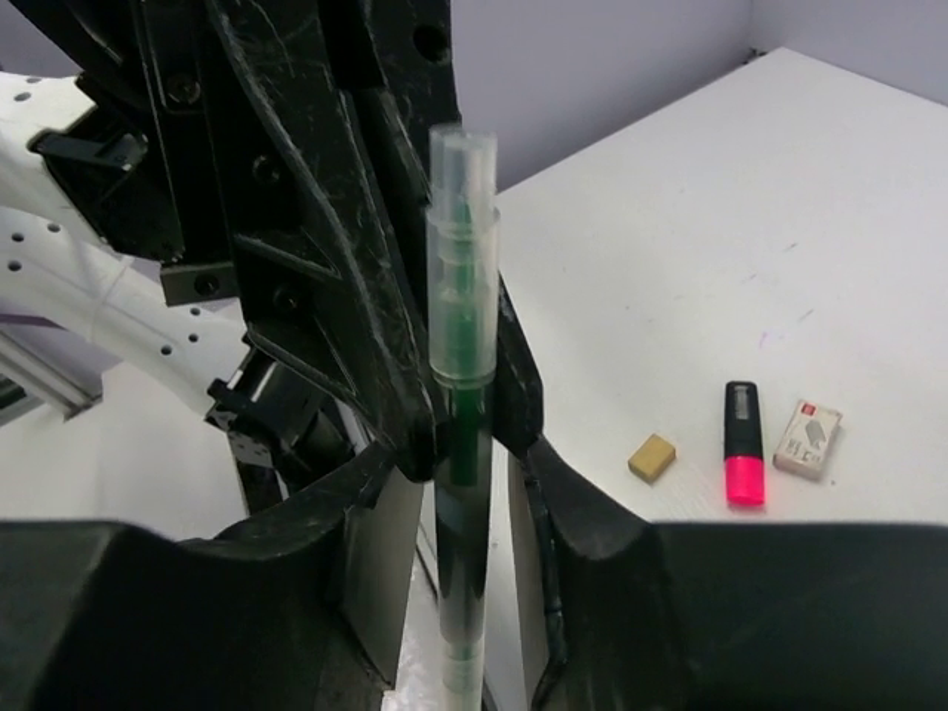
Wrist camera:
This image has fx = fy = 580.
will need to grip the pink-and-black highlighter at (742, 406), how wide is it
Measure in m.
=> 0.026 m.
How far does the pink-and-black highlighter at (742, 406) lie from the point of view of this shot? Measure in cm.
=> 45.3 cm.
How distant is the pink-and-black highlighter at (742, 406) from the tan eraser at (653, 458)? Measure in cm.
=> 8.2 cm.
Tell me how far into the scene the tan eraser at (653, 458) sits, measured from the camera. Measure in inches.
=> 17.6 in.
